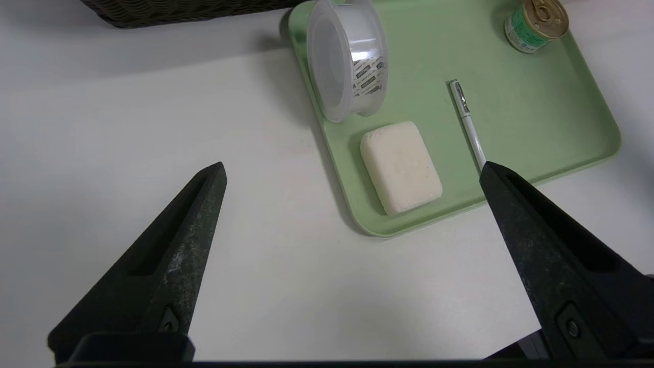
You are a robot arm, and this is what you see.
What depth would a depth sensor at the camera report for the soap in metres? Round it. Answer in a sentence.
Relative to the camera, the soap sits at a depth of 0.32 m.
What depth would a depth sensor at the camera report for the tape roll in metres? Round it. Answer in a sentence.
Relative to the camera, the tape roll sits at a depth of 0.26 m.
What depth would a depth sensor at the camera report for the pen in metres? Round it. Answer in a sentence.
Relative to the camera, the pen sits at a depth of 0.38 m.
